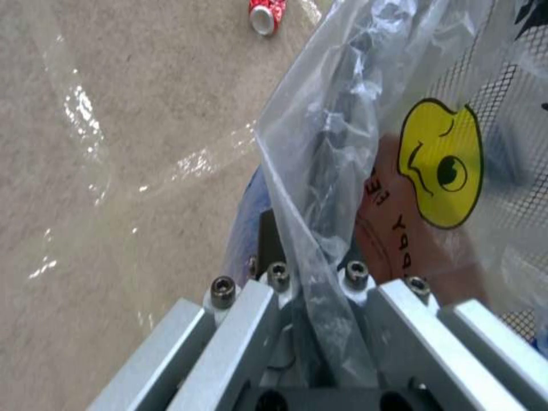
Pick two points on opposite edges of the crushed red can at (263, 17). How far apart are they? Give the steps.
Real size ≈ 7.3 cm
Endpoints: (249, 17), (281, 17)
Size in pixels = 281 − 249 = 32 px
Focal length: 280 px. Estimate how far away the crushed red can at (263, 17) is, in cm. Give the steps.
Depth = focal length × real size ÷ size in pixels = 280 × 7.3 ÷ 32 = 63.9 cm
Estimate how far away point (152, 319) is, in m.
0.390
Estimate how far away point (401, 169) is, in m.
0.184
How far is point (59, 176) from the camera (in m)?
0.414
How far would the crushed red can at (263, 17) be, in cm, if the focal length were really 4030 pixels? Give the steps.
Depth = focal length × real size ÷ size in pixels = 4030 × 7.3 ÷ 32 = 919.3 cm
